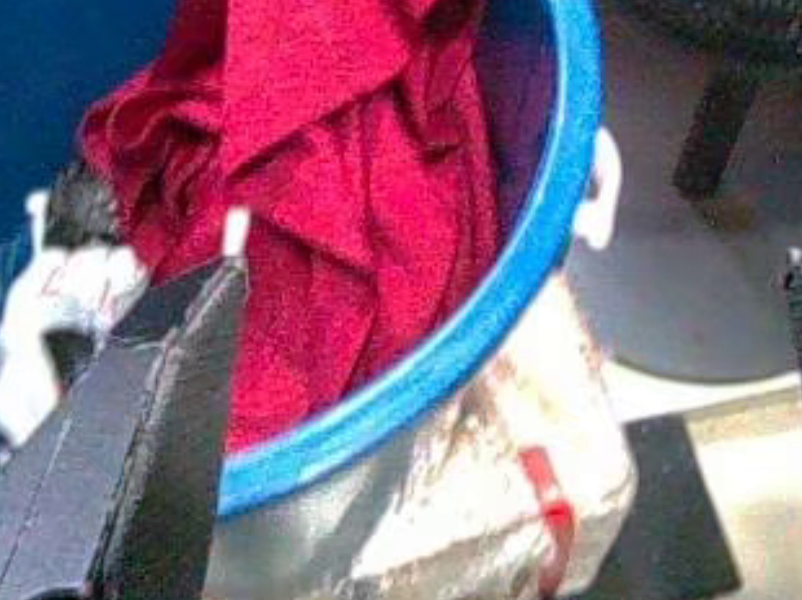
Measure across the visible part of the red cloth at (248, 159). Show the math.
Real span ≈ 15.8 cm
Edge pixels: (125, 220), (471, 50)
Apparent span = √((471 - 125)² + (220 - 50)²) = 386 px
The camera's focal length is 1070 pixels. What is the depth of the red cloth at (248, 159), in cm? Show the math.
Distance from the camera = focal length × real span / apparent span = 1070 × 15.8 / 386 = 43.8 cm
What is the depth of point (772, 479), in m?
0.845
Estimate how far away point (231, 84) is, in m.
0.402
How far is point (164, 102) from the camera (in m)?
0.411
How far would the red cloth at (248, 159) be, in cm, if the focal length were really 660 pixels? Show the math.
Distance from the camera = focal length × real span / apparent span = 660 × 15.8 / 386 = 27.0 cm
